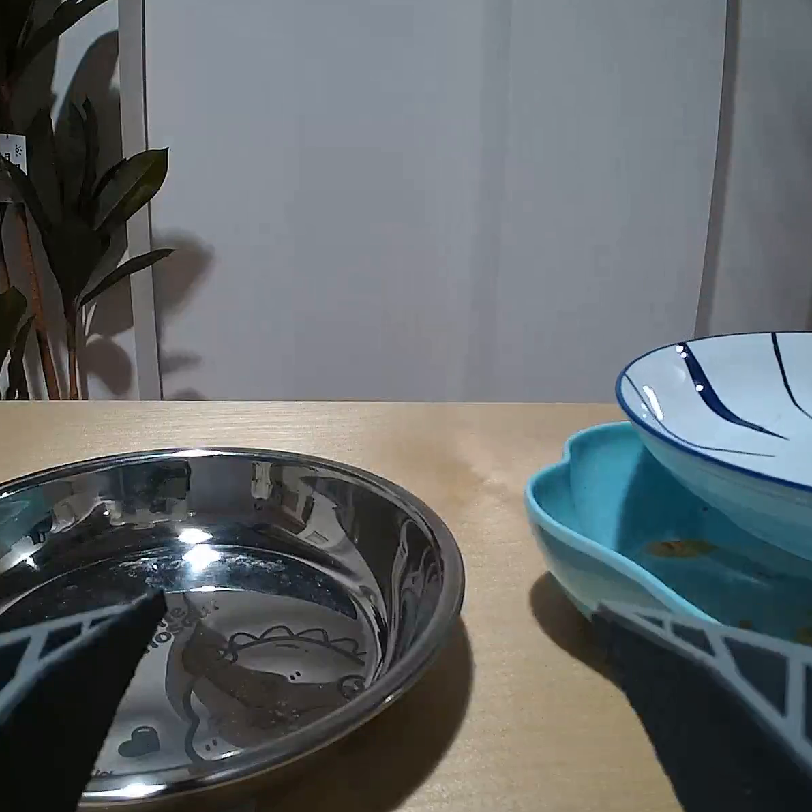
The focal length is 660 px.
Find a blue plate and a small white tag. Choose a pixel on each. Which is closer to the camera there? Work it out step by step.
Blue plate: pixel (720, 568), depth ≈ 25.6 cm
Small white tag: pixel (5, 146), depth ≈ 114.1 cm
Compare the depths: 25.6 < 114.1
Closer: blue plate
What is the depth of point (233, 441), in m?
0.432
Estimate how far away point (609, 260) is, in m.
1.495
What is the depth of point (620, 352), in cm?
156.5
